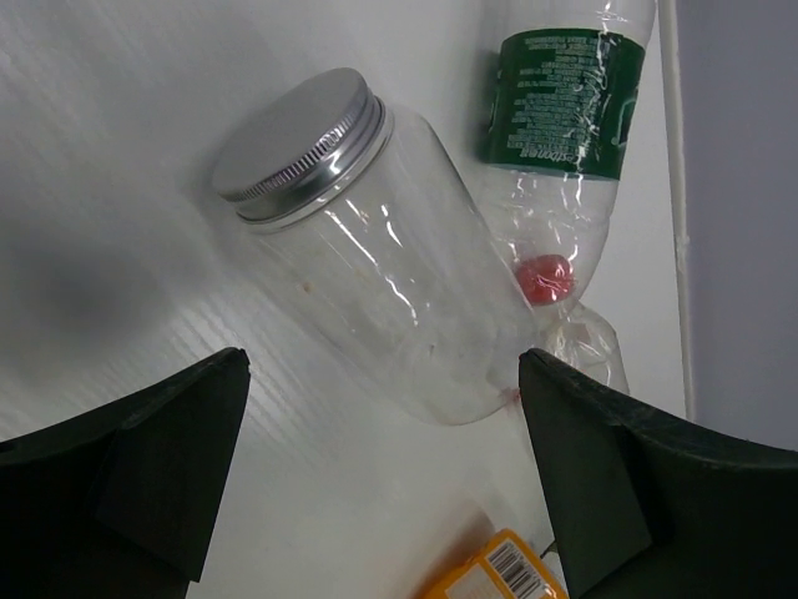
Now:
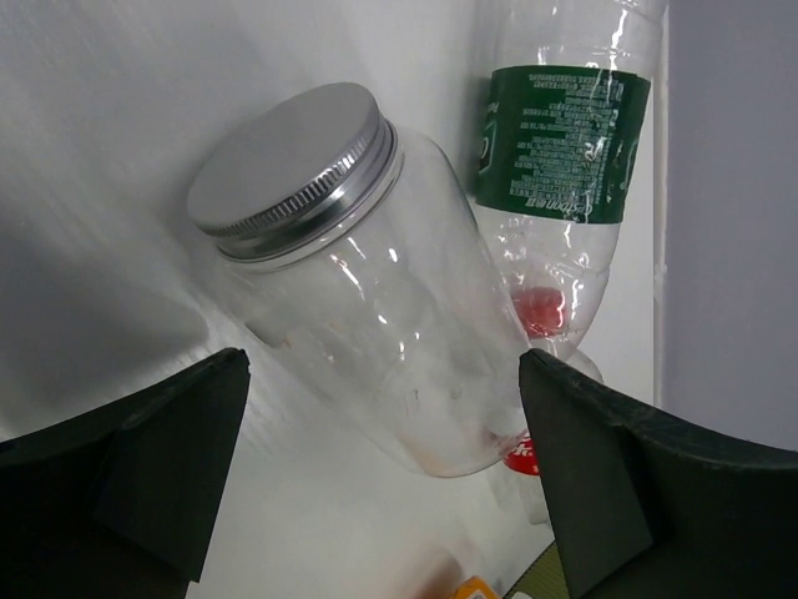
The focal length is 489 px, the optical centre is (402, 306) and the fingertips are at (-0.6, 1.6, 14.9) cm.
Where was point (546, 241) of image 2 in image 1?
[542, 192]
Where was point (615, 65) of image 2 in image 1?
[606, 27]
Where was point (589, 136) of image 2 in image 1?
[577, 91]
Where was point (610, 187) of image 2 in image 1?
[599, 141]
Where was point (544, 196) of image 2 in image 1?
[536, 146]
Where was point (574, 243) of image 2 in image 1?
[568, 193]
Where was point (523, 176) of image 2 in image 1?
[518, 130]
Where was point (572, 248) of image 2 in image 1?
[567, 198]
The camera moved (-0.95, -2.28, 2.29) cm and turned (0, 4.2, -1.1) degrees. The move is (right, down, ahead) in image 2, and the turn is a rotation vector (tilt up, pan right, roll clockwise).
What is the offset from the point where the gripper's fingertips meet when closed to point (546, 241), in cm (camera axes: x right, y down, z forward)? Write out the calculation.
Same point in image 1: (542, 192)
Lens distortion: small
Without the rotation = (542, 192) rotated by (0, -4.2, 1.1) degrees = (506, 196)
Disparity in y = 196 - 241 = -45 px
Pixels from centre = 196 - 306 = -110 px
Depth = (focal length * move down - pixels from centre * move ahead) / disparity = (489 * (-2.28) - (-110) * 2.29) / (-45) = (-1114.92 - (-251.9)) / (-45) = -863.02 / (-45) = 19.2 cm
Right of the camera = (x - centre x) * depth / focal length = (546 - 402) * 19.2 / 489 = 5.7 cm
Down from the camera = (y - centre y) * depth / focal length = (241 - 306) * 19.2 / 489 = -2.6 cm
Offset = (right, down, depth) - fingertips = (5.7, -2.6, 19.2) - (-0.6, 1.6, 14.9) = (6.3, -4.2, 4.3) cm
If I closed now, would that point be between the fingertips? no
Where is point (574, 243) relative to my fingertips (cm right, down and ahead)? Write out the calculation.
Same point in image 1: (568, 193)
Lens distortion: small
Without the rotation = (568, 193) rotated by (0, -4.2, 1.1) degrees = (531, 198)
Disparity in y = 198 - 243 = -45 px
Pixels from centre = 198 - 306 = -108 px
Depth = (focal length * move down - pixels from centre * move ahead) / disparity = (489 * (-2.28) - (-108) * 2.29) / (-45) = (-1114.92 - (-247.32)) / (-45) = -867.6 / (-45) = 19.3 cm
Right of the camera = (x - centre x) * depth / focal length = (574 - 402) * 19.3 / 489 = 6.8 cm
Down from the camera = (y - centre y) * depth / focal length = (243 - 306) * 19.3 / 489 = -2.5 cm
Offset = (right, down, depth) - fingertips = (6.8, -2.5, 19.3) - (-0.6, 1.6, 14.9) = (7.4, -4.1, 4.4) cm
If I closed now, would that point be between the fingertips? no
